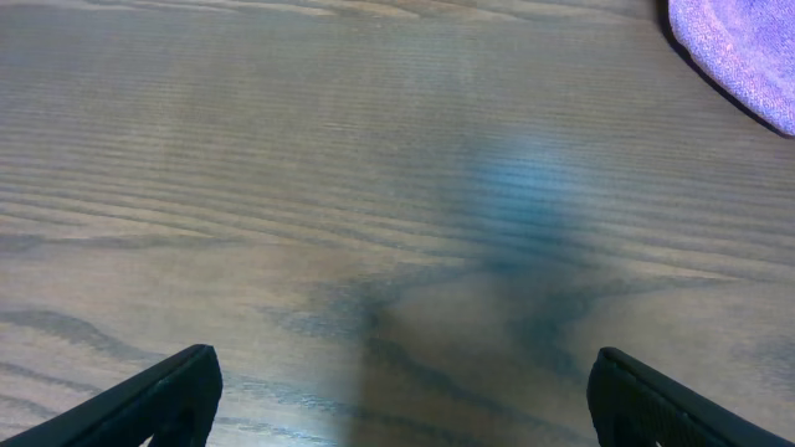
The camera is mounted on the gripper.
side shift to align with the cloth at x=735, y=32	Right 0.21 m.
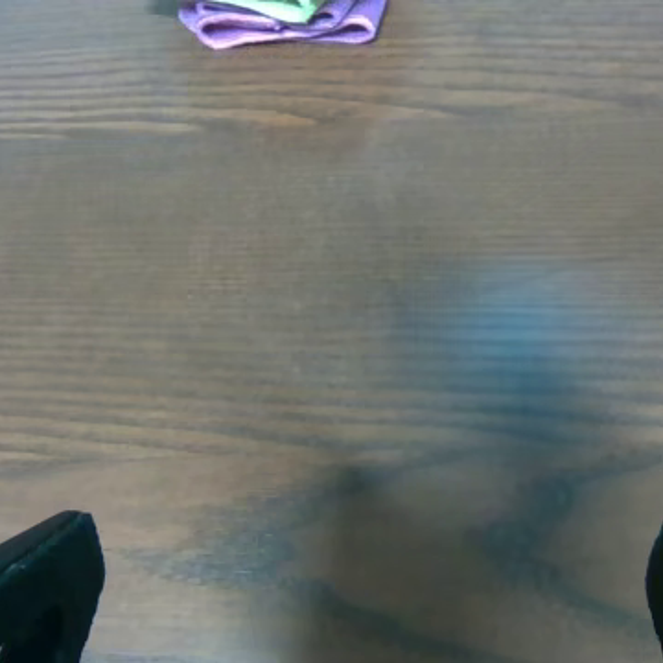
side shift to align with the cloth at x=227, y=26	Left 0.08 m.
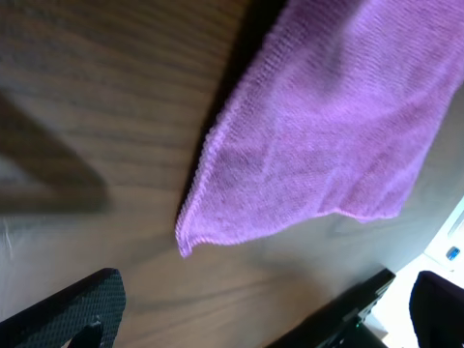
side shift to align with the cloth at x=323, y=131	Right 0.03 m.
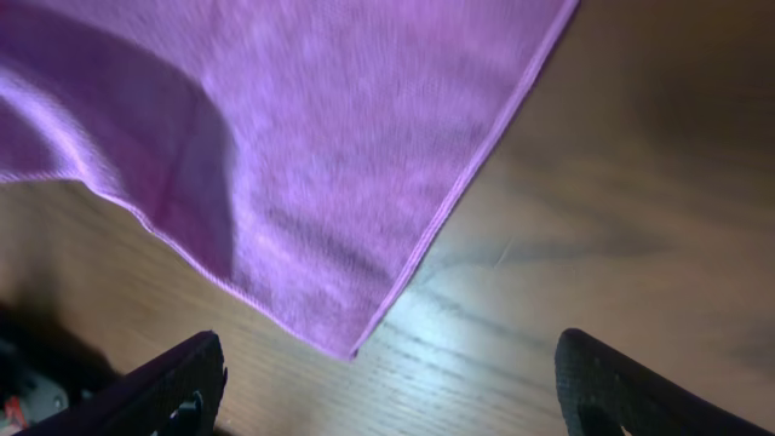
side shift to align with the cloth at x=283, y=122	Left 0.05 m.
